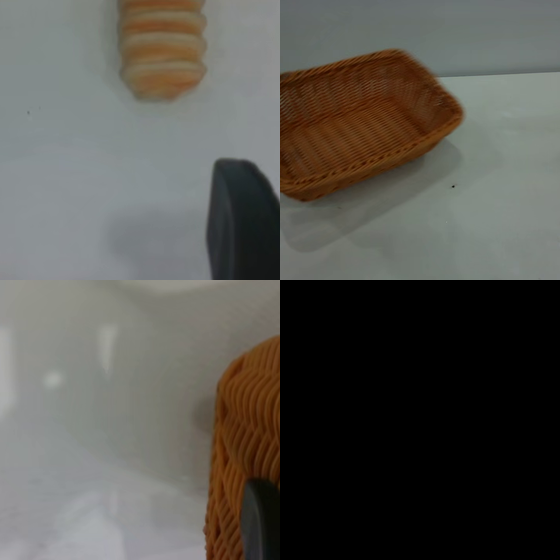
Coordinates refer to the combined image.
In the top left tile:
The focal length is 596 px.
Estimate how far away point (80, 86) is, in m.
0.45
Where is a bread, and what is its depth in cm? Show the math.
Location: (162, 5)
Endpoints: (119, 4), (203, 4)
Apparent size = 203 − 119 = 84 px
Actual size ≈ 6.0 cm
Distance = focal length × actual size / apparent size = 596 × 6.0 / 84 = 42.6 cm
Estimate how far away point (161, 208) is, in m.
0.42
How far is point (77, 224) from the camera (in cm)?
42.0
